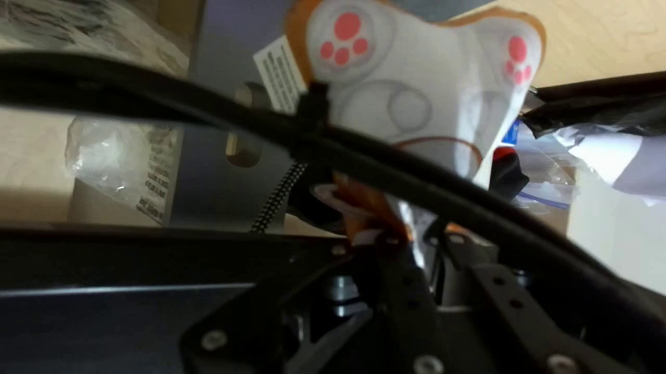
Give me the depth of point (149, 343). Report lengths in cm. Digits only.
12.3
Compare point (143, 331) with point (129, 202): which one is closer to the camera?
point (143, 331)
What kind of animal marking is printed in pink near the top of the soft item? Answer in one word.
Pawprints
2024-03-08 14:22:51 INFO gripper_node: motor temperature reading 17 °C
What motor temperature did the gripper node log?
The gripper node logged a motor temperature of 17 °C.
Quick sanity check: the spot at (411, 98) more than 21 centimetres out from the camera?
no
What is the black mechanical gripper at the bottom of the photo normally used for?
It is normally used for grasping and holding objects.
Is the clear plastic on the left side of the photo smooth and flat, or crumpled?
The clear plastic on the left is crumpled.
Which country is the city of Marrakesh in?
Marrakesh is in Morocco.
